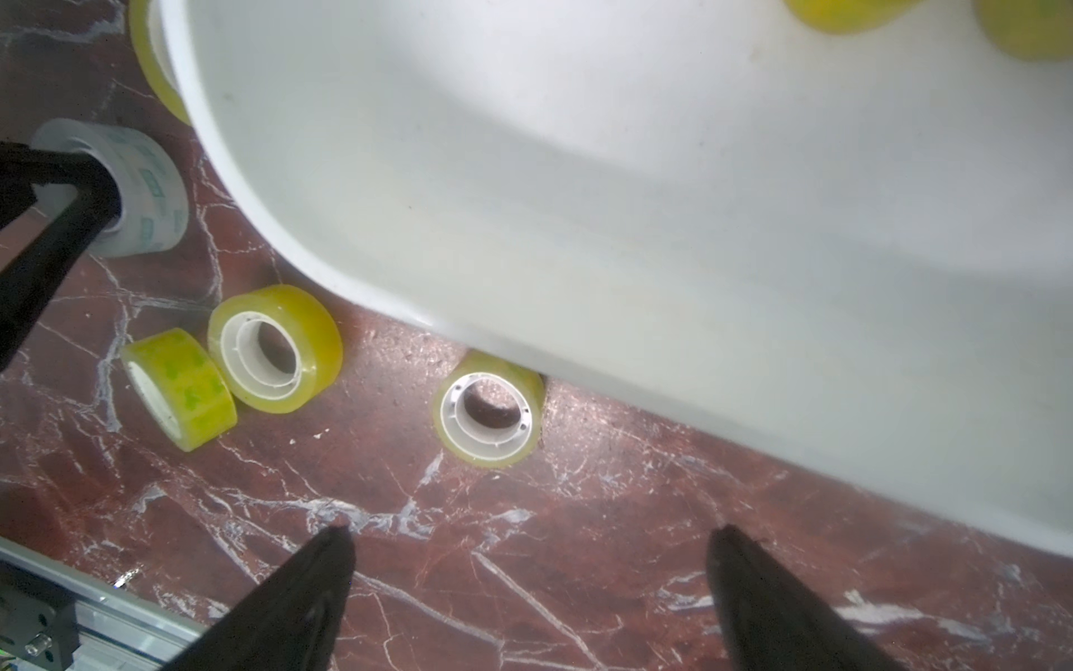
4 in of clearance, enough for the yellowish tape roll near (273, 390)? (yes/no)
yes
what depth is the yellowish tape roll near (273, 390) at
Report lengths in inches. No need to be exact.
6
